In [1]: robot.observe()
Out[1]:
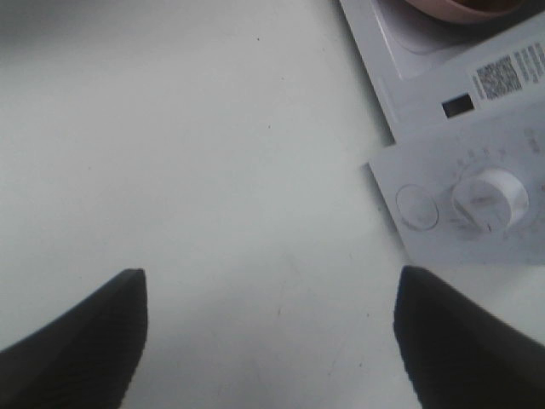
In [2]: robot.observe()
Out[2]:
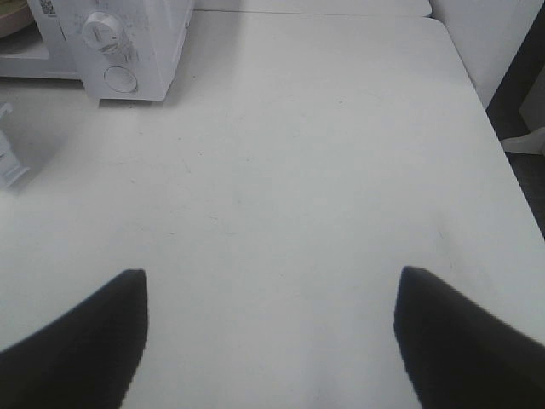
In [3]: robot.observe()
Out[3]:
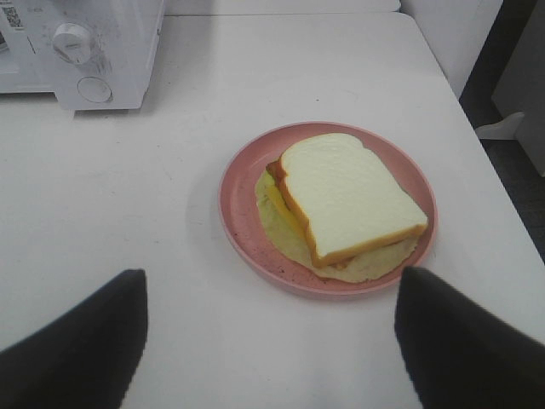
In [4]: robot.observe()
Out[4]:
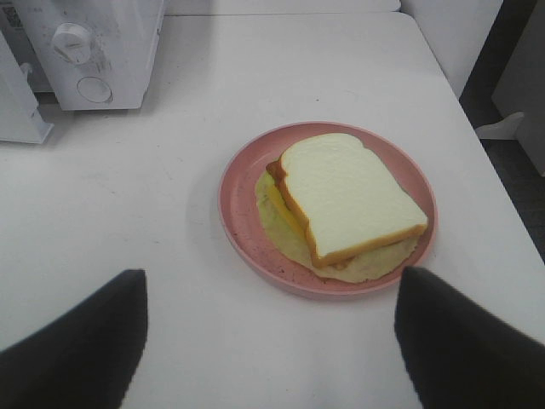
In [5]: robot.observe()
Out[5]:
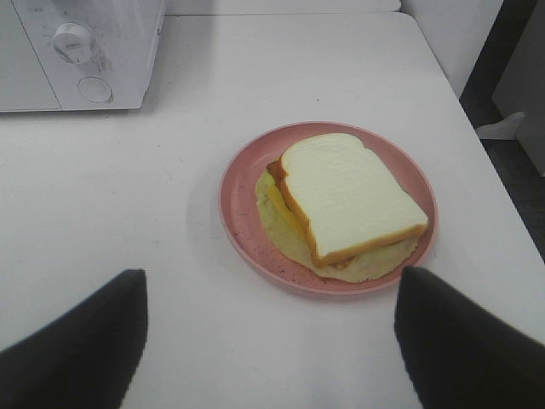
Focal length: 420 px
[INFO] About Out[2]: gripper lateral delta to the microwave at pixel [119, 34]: left 147 mm
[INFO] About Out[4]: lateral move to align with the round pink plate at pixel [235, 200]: left 31 mm
